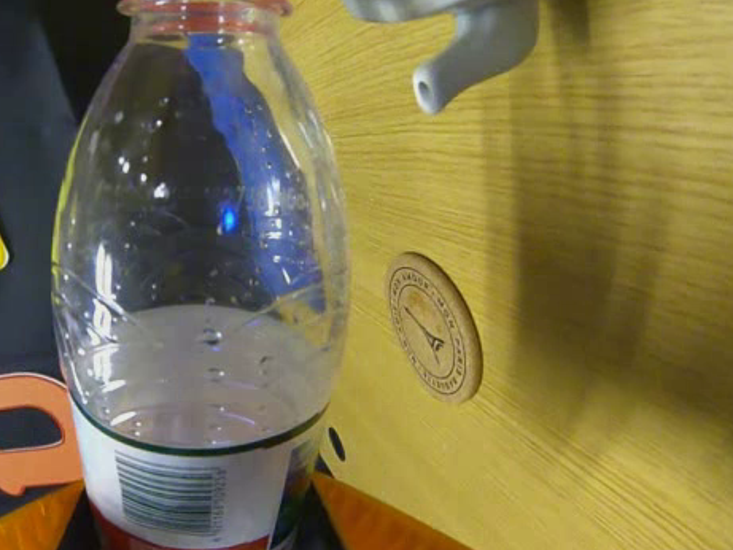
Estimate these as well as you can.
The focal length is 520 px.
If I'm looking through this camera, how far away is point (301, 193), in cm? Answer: About 8.4 centimetres.
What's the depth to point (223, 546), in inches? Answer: About 3.8 inches.
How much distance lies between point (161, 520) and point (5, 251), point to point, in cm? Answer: About 59.6 centimetres.
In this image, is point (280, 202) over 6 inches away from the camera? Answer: No.
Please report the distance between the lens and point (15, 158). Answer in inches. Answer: About 19.0 inches.
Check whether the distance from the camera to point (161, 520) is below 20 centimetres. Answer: Yes.
